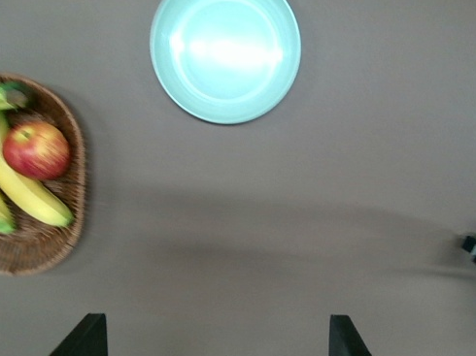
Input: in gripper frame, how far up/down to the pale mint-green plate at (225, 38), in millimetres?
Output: Up: 226 millimetres.
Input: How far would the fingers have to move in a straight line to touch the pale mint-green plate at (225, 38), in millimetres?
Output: 434 millimetres.
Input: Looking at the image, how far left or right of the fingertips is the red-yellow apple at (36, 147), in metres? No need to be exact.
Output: Left: 0.25 metres.
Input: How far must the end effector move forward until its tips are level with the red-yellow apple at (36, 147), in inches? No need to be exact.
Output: 12 inches.
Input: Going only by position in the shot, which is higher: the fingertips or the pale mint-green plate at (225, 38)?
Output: The pale mint-green plate at (225, 38).
